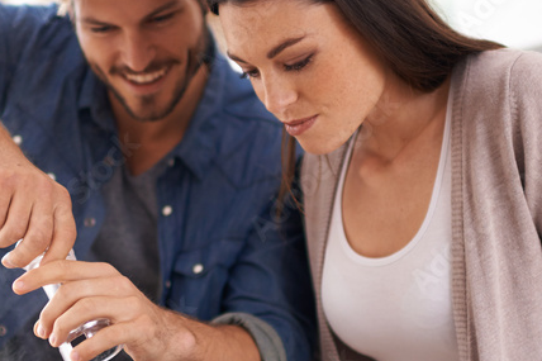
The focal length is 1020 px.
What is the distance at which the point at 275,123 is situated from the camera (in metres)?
1.45

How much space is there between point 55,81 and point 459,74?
0.57 m

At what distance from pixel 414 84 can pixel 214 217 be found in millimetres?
322

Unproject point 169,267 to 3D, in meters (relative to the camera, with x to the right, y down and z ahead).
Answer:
(-0.14, 0.12, 1.34)

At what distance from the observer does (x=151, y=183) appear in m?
1.40

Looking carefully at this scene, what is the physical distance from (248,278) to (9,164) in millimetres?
395

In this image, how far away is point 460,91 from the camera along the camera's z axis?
1160mm

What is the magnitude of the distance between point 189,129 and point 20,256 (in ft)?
1.56

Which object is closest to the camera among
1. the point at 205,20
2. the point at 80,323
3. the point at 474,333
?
the point at 80,323

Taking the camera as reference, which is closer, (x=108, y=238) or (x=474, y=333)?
(x=474, y=333)

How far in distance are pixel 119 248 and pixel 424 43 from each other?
513 mm

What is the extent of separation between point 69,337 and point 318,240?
0.41 metres

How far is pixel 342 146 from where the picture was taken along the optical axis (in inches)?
50.3

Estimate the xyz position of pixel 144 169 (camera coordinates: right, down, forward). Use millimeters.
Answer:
(-177, -16, 1418)

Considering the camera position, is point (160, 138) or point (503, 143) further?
point (160, 138)

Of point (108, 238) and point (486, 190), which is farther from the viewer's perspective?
point (108, 238)

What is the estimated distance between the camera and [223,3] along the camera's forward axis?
114 cm

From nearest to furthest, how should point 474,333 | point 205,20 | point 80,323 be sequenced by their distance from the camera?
point 80,323 → point 474,333 → point 205,20

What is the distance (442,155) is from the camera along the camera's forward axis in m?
1.17

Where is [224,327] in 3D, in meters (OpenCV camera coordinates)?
(-0.05, 0.17, 1.18)

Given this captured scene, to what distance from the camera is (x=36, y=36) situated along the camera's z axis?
145 cm

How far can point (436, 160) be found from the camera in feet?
3.90

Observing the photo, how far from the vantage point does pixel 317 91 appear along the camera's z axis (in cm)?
112
